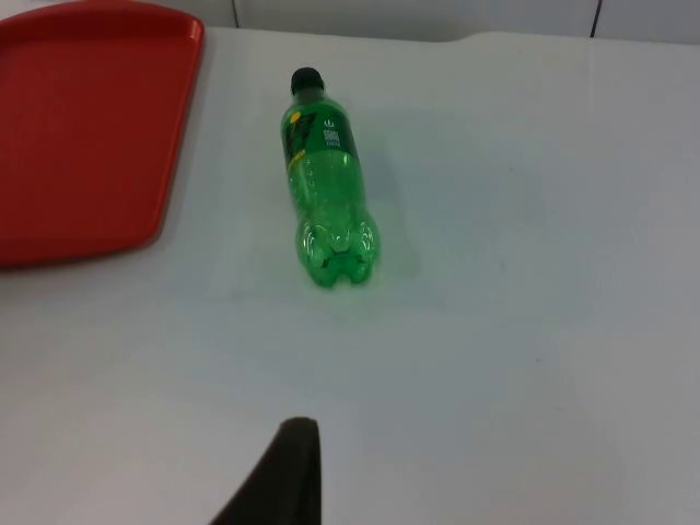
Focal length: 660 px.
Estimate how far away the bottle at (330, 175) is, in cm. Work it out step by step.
True span ≈ 5.7 cm
Endpoints: (289, 181), (360, 171)
Span in pixels = √((360 - 289)² + (181 - 171)²) = 72 px
Depth = focal length · true span / span in pixels = 660 · 5.7 / 72 = 52.2 cm
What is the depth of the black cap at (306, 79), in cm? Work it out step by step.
True span ≈ 2.8 cm
Endpoints: (291, 82), (321, 77)
Span in pixels = √((321 - 291)² + (82 - 77)²) = 30 px
Depth = focal length · true span / span in pixels = 660 · 2.8 / 30 = 61.6 cm
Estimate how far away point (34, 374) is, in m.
0.470
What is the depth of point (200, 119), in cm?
64.8
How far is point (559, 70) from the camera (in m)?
0.674
